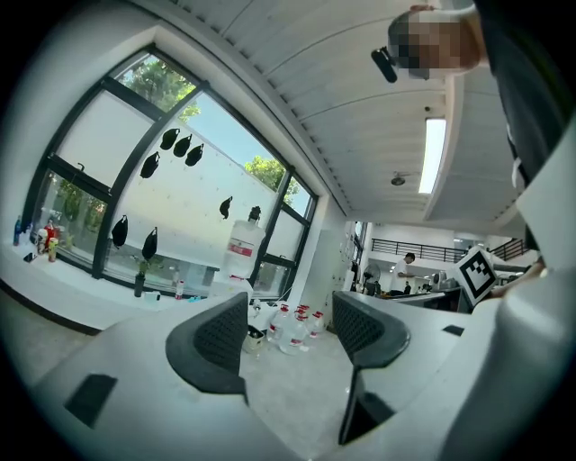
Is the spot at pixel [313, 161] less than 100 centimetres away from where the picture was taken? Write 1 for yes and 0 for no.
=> 0
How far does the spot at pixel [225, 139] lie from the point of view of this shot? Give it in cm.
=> 133.5 centimetres
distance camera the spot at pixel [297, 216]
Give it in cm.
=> 237.5 centimetres
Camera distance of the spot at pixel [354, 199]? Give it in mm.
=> 3003 millimetres
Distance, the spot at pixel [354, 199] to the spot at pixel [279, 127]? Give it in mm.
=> 2319 millimetres
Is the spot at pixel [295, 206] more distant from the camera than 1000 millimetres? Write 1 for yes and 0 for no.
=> 1
